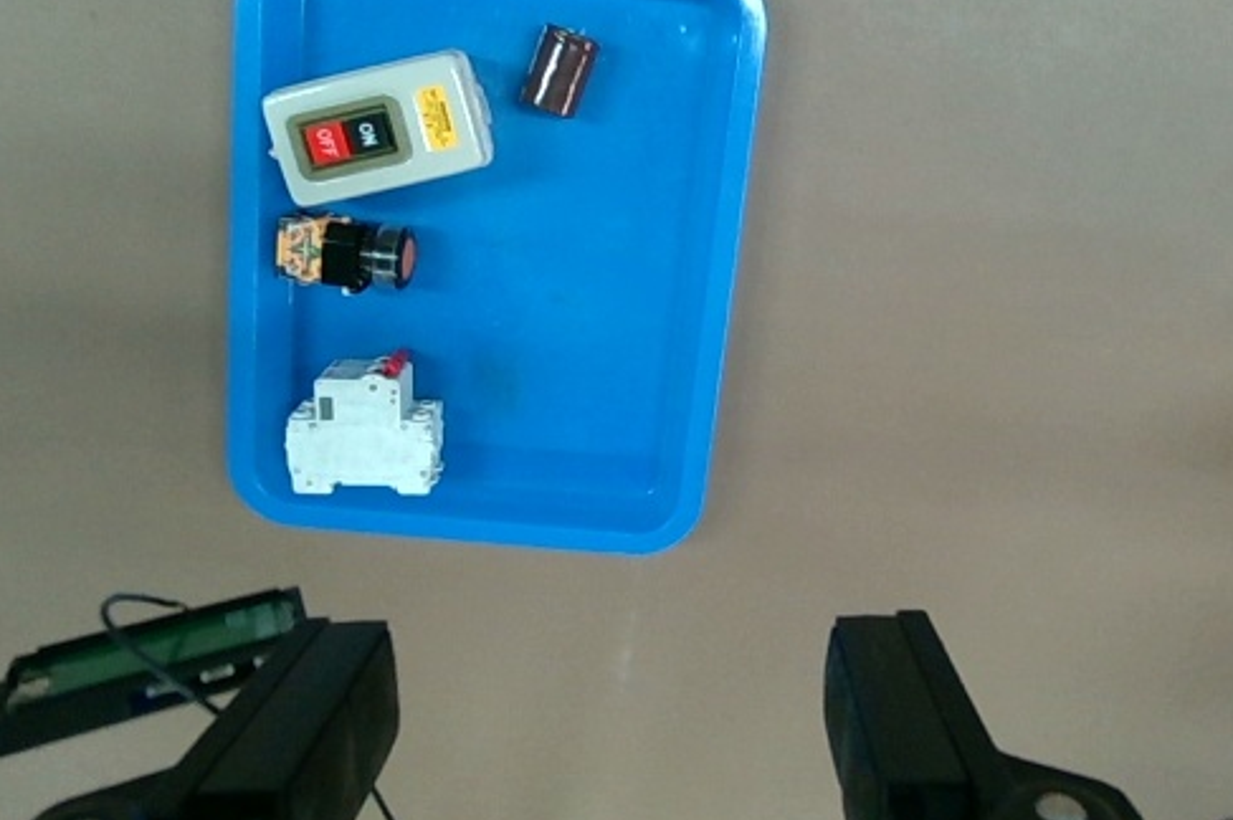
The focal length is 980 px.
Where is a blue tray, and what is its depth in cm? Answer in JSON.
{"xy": [560, 312], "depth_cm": 55.9}
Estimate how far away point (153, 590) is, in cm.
58.8
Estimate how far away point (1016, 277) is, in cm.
56.9
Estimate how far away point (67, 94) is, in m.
0.514
